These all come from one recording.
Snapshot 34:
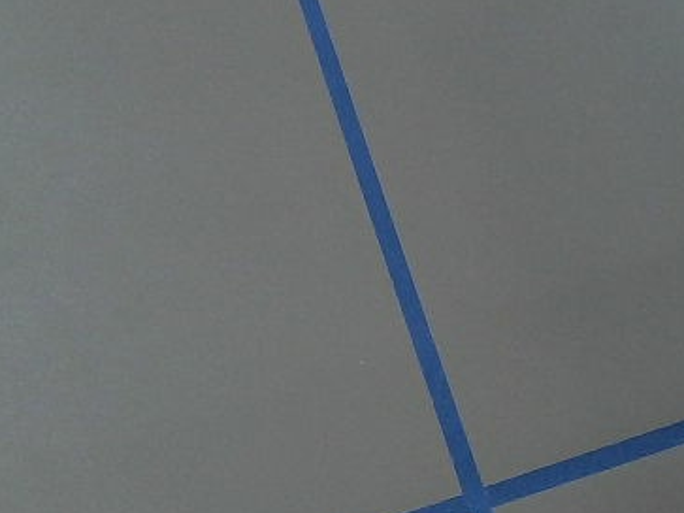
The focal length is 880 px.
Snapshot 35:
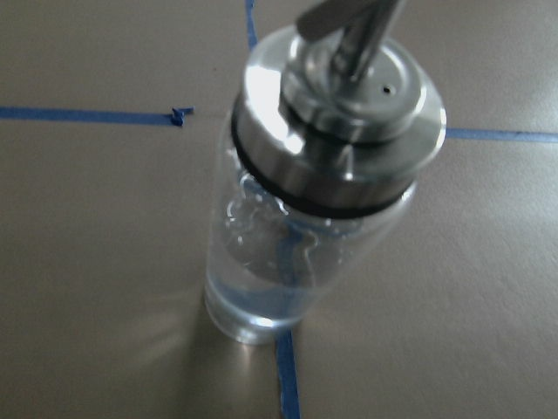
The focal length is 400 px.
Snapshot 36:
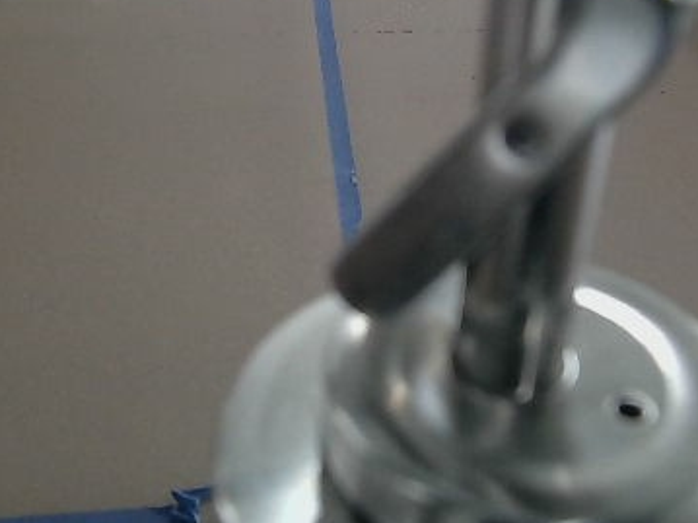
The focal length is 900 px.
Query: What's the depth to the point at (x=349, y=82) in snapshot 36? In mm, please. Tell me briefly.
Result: That's 471 millimetres.
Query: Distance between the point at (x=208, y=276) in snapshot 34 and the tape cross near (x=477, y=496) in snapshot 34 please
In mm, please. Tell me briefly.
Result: approx 173 millimetres
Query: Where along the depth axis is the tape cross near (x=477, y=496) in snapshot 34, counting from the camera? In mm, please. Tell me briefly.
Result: It's about 391 millimetres away.
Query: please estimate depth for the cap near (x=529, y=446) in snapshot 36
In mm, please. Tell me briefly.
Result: Its depth is about 144 millimetres.
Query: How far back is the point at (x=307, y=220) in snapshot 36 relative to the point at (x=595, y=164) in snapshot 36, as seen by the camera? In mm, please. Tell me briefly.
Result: Close to 245 millimetres.
